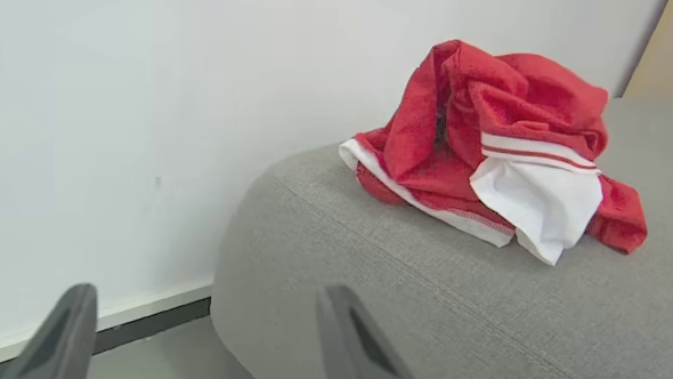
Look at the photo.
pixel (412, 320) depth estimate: 475 mm
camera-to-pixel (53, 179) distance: 555 mm
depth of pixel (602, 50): 1410 mm
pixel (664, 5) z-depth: 1538 mm
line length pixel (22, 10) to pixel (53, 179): 171 mm
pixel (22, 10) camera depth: 475 mm
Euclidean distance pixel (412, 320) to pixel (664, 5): 1368 mm
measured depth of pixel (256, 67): 705 mm
